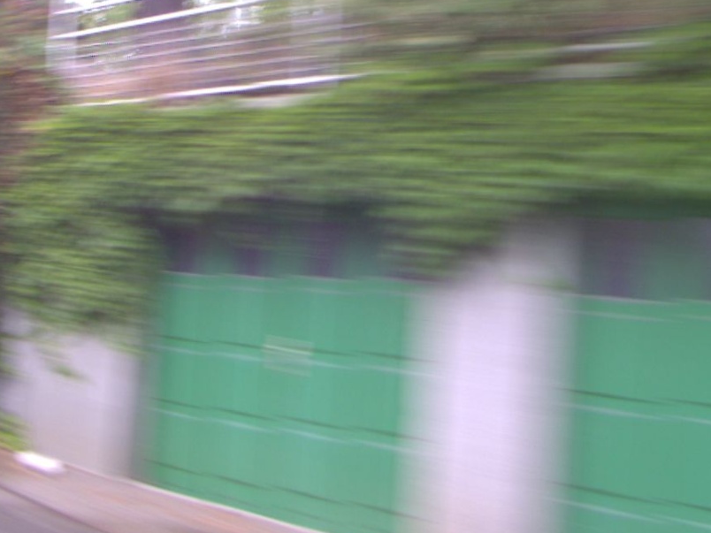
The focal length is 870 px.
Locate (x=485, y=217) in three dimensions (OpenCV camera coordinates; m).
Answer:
(0.68, -0.24, 4.63)

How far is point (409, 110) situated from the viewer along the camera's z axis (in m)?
4.87

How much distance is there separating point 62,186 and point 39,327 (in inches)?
41.7

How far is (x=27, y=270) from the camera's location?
679cm

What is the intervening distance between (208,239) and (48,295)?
4.94ft

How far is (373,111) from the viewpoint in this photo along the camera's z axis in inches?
203

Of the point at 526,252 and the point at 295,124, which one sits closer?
the point at 526,252

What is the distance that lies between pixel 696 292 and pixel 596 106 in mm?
1022

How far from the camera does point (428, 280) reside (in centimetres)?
494

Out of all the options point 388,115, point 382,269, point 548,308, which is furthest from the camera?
point 382,269

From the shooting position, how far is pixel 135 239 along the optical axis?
20.2 feet

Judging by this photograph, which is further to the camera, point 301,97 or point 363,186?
point 301,97

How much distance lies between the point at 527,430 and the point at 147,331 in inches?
118

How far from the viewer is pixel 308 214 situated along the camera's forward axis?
5.44 m

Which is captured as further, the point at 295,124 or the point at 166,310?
the point at 166,310

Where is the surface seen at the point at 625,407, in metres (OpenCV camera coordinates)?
(1.38, 0.70, 4.53)

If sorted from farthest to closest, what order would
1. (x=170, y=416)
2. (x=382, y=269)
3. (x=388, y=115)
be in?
1. (x=170, y=416)
2. (x=382, y=269)
3. (x=388, y=115)

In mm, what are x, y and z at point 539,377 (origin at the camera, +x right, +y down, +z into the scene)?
(958, 563, 4586)

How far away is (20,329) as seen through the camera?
6.81 m

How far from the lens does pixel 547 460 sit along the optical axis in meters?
4.67

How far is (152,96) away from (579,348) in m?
3.50

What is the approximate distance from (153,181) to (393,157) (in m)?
1.89

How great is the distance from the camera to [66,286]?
6.36 meters
